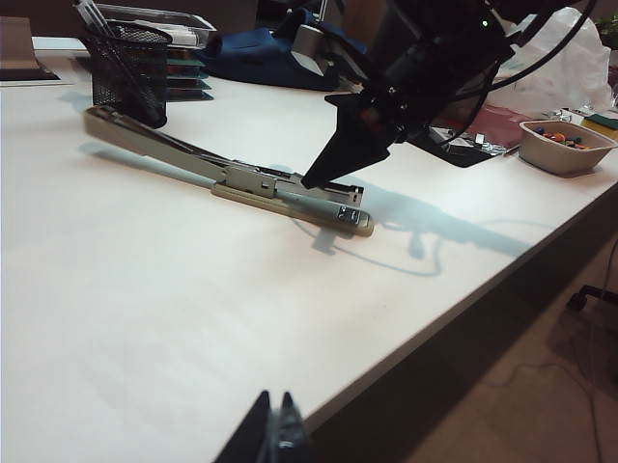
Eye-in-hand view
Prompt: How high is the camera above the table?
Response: About 21.9 cm

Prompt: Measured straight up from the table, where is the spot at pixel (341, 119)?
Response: About 10.3 cm

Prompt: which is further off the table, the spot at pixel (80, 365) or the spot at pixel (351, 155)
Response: The spot at pixel (351, 155)

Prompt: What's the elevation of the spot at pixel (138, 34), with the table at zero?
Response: About 9.1 cm

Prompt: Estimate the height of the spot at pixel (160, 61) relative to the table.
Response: About 7.2 cm

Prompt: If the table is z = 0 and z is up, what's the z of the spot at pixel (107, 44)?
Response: About 8.4 cm

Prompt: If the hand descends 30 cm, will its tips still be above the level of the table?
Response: No

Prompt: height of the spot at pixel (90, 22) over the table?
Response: About 10.0 cm

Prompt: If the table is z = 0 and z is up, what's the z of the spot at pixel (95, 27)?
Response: About 9.6 cm

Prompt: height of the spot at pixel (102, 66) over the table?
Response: About 5.9 cm

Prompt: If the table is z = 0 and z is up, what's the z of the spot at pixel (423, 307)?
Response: About 0.0 cm

